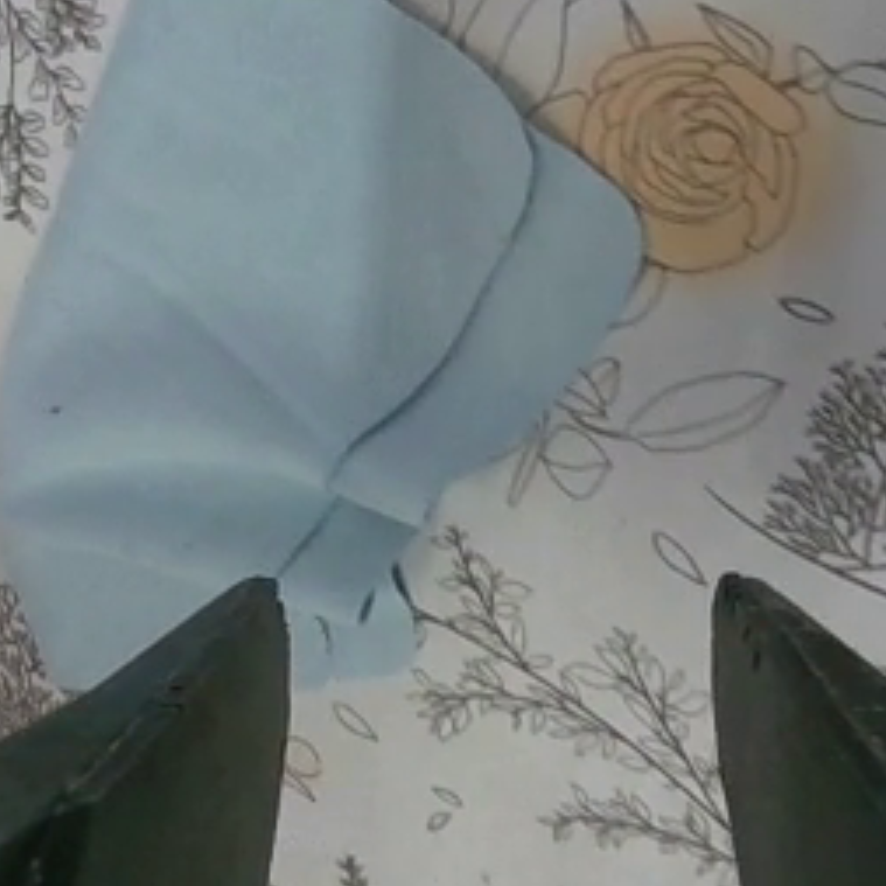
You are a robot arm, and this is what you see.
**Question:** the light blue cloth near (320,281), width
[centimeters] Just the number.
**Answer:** 7.0

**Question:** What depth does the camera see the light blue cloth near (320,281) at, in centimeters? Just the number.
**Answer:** 18.0

